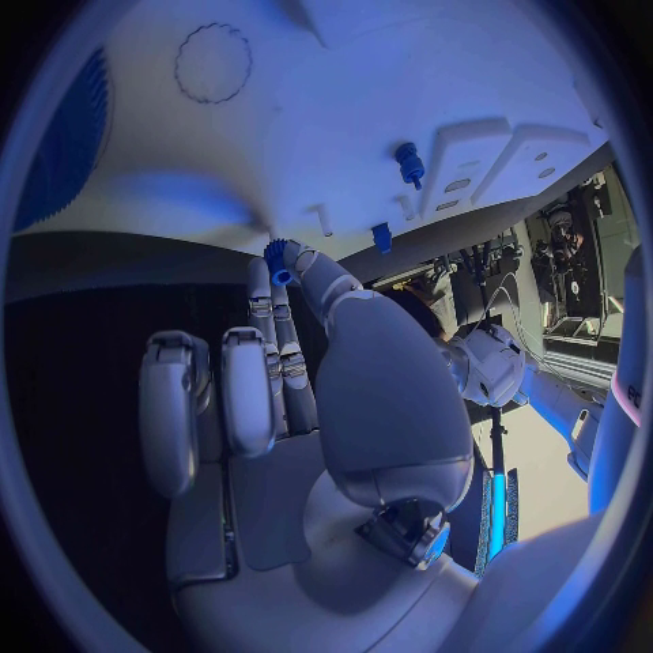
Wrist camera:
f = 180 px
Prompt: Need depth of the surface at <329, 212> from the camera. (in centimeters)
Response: 13.6

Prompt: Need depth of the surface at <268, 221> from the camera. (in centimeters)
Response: 12.0

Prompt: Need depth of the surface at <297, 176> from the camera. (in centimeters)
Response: 8.7

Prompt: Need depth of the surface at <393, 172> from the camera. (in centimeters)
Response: 10.1

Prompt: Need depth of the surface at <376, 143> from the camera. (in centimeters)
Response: 7.6

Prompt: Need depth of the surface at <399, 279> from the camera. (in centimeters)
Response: 157.7

